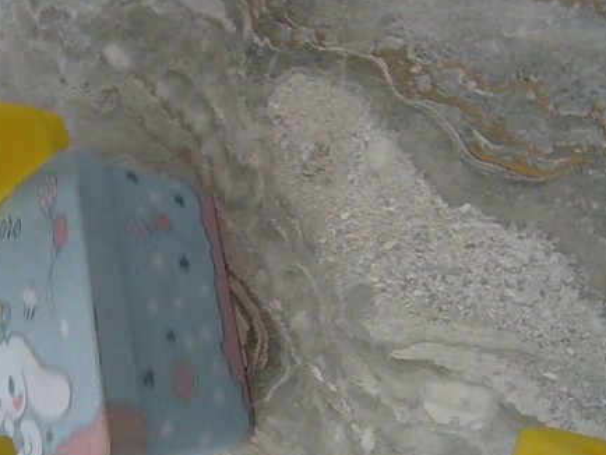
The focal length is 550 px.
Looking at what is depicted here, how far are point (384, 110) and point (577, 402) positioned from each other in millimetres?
117

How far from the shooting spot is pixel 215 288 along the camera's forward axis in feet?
0.767

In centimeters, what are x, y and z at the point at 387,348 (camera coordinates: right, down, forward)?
(3.0, 4.4, 19.8)

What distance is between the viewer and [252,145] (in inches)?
9.86

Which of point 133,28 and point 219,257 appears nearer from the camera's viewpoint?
point 219,257

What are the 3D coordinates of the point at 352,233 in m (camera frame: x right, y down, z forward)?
(0.019, 0.003, 0.212)

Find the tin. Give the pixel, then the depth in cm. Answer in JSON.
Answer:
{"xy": [92, 324], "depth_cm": 18.5}

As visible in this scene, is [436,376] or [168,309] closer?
[436,376]

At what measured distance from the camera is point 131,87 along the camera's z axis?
314mm

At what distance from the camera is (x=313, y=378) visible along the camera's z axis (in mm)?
215

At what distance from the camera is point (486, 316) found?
178mm

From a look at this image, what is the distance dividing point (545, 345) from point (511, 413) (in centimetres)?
2.4

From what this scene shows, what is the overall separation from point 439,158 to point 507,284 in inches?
1.93

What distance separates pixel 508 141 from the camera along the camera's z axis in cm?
18.1

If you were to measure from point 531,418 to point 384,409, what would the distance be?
0.162ft

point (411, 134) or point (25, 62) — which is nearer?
point (411, 134)

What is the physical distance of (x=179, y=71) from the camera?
0.949 feet

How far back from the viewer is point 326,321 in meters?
0.215
